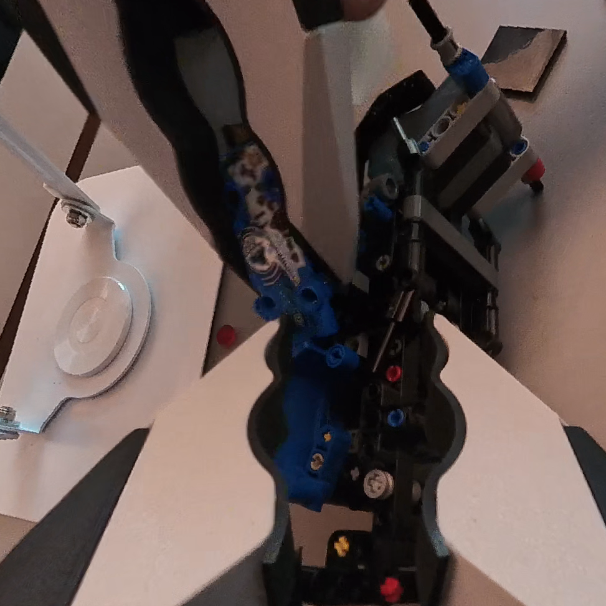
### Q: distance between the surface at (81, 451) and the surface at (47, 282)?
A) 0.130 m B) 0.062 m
A) 0.130 m

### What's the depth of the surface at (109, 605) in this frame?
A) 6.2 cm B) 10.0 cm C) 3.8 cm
A) 6.2 cm

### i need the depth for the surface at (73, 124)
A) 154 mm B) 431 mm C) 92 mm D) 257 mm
B) 431 mm

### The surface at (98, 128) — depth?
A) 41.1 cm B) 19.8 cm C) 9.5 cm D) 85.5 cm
A) 41.1 cm

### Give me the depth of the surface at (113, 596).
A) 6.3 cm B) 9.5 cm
A) 6.3 cm

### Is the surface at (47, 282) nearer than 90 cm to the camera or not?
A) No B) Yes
B) Yes

